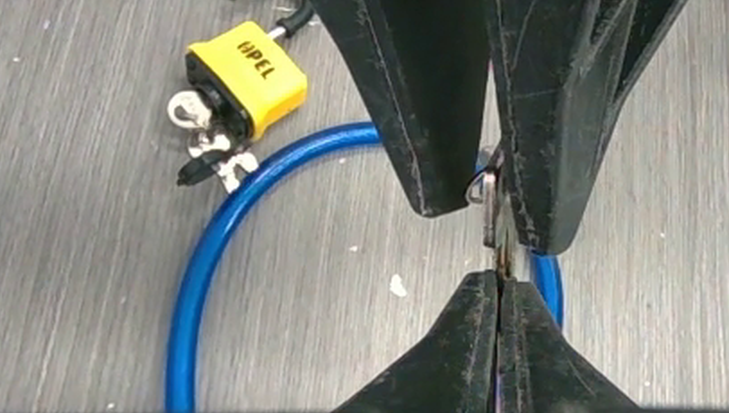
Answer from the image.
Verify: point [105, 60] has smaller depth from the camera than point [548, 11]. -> No.
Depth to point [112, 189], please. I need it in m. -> 0.375 m.
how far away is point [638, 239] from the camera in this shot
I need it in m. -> 0.402 m.
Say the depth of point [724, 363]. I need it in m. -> 0.387 m.
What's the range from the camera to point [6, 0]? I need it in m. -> 0.395 m.
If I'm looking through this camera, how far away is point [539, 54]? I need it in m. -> 0.096 m.
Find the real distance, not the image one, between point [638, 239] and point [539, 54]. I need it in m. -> 0.333 m.
